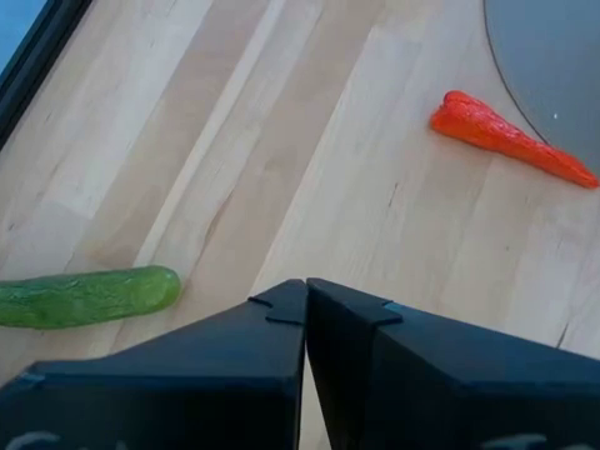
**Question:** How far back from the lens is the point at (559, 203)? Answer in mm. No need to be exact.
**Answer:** 356

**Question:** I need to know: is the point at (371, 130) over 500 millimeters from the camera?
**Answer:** Nope

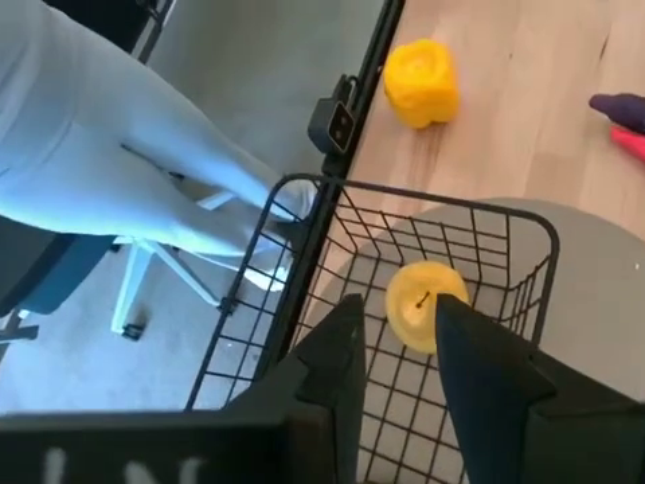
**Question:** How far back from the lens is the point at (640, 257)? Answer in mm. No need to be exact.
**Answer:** 339

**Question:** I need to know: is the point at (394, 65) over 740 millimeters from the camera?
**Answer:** Nope

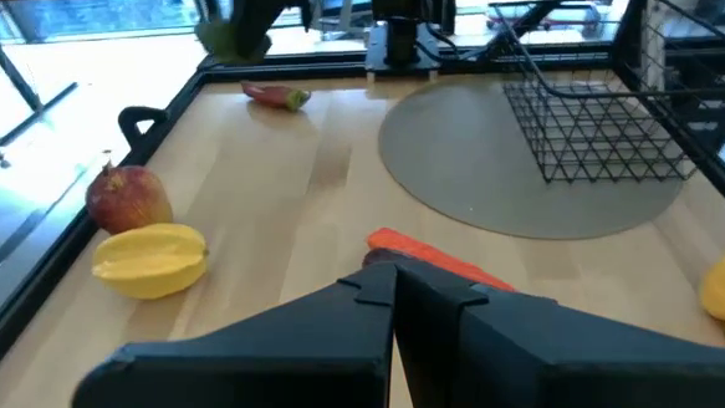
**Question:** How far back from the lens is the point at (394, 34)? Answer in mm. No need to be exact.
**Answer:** 690

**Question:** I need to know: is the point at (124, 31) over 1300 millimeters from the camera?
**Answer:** Yep

